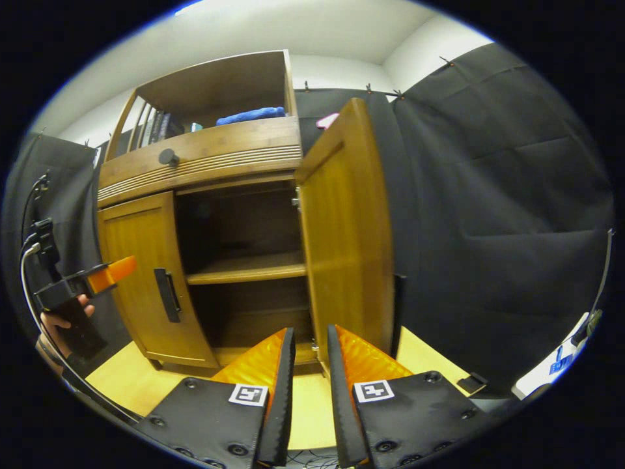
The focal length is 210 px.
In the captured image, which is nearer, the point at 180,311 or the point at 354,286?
the point at 354,286

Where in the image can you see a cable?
(24, 280)

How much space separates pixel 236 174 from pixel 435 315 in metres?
0.998

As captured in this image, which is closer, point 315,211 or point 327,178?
point 327,178

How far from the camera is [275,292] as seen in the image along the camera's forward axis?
30.03 inches

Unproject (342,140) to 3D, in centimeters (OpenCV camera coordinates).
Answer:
(2.5, -8.7, 15.3)

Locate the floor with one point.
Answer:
(134,384)

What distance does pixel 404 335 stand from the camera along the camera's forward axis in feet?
1.945

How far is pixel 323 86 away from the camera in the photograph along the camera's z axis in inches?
33.88

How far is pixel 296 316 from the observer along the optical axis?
715 millimetres

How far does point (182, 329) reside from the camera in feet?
1.115

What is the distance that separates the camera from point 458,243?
69.4 cm

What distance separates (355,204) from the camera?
157 mm

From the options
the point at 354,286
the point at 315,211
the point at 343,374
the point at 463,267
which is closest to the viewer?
the point at 343,374

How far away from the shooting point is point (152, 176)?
30.9 cm

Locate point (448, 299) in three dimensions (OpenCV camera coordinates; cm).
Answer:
(60.2, 31.5, 73.0)

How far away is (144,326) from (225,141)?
1.638 ft

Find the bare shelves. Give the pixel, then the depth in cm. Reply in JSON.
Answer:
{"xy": [245, 268], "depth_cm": 44.4}

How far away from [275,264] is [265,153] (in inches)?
11.06
